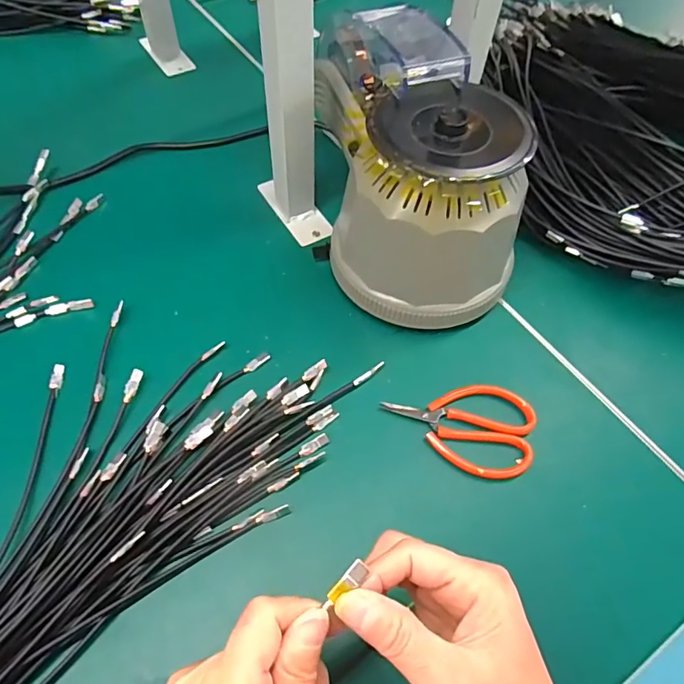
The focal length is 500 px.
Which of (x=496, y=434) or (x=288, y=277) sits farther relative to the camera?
(x=288, y=277)

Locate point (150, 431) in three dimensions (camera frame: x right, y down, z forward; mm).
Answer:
(-142, 67, 365)

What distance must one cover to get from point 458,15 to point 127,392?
43.0 centimetres

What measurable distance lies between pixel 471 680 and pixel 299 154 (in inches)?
15.68

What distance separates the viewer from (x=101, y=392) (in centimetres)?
39.1

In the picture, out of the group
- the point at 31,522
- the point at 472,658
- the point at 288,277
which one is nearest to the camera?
the point at 472,658

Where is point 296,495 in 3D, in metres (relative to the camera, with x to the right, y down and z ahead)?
(-0.033, 0.110, 0.352)

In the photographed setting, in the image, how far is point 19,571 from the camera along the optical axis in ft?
1.021

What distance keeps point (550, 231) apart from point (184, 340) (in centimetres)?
35.1

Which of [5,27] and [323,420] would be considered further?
[5,27]

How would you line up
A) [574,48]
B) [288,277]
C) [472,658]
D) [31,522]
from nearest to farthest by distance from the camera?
[472,658] → [31,522] → [288,277] → [574,48]

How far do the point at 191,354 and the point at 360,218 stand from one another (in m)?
0.180

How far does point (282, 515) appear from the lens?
344mm

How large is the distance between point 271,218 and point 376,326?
163 mm

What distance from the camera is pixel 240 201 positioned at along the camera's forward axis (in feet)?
1.694

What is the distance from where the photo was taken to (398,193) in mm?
361

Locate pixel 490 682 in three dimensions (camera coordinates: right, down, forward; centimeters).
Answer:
(5.9, 13.5, 19.4)

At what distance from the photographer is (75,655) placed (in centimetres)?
29.6

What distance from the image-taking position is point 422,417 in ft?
1.277

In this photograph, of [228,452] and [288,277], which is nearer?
[228,452]

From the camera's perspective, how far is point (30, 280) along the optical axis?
0.450m

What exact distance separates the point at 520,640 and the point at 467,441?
0.601 feet

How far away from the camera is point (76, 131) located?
0.562 meters
